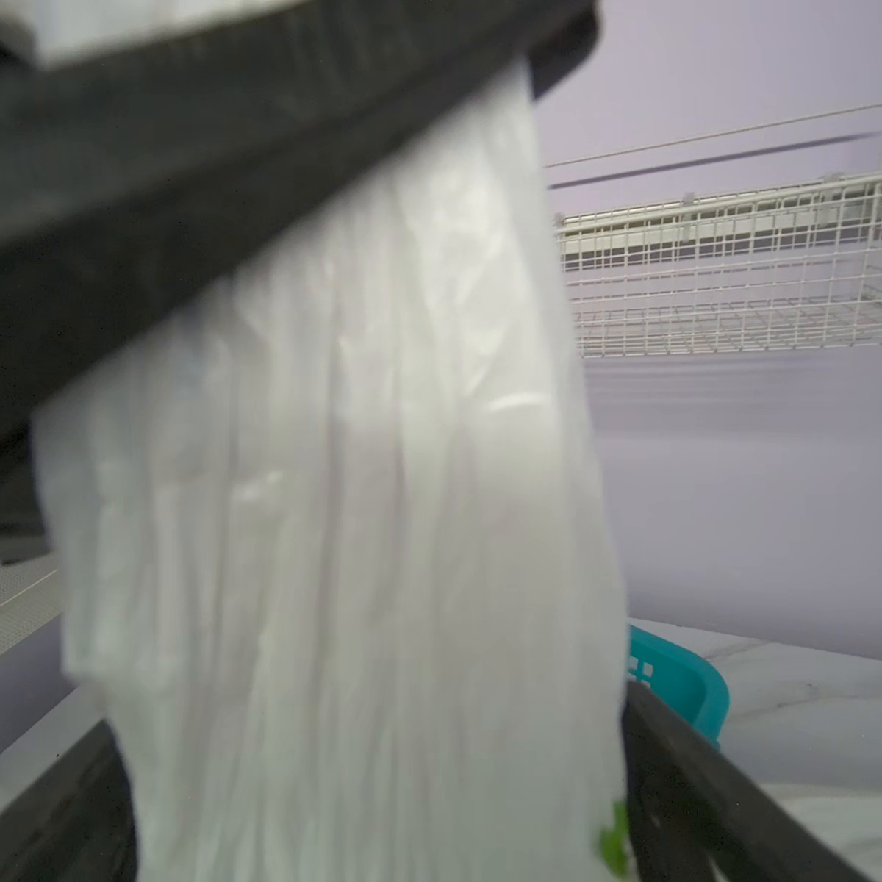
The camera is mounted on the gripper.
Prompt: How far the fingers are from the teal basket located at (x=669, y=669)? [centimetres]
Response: 36.2 cm

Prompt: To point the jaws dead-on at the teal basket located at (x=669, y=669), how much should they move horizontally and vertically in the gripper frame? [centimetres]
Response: 21.6 cm right, then 22.4 cm down

